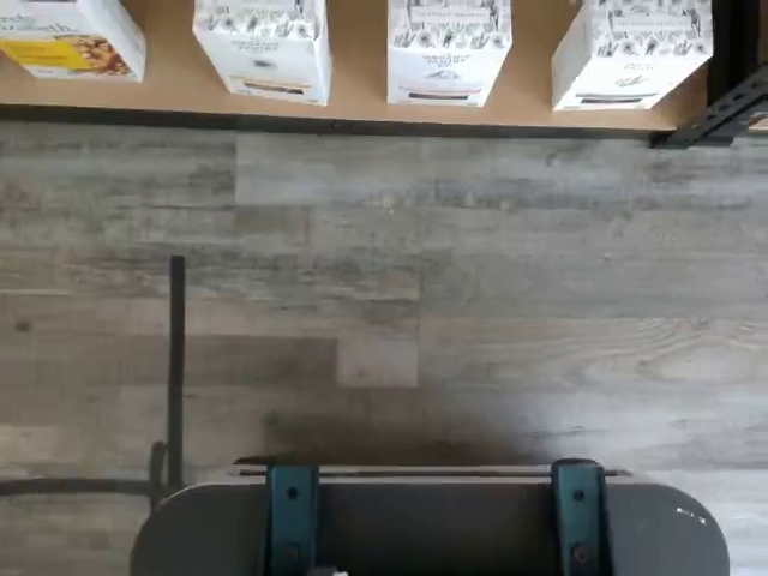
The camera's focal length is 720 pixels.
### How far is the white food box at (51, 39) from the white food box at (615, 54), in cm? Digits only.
58.3

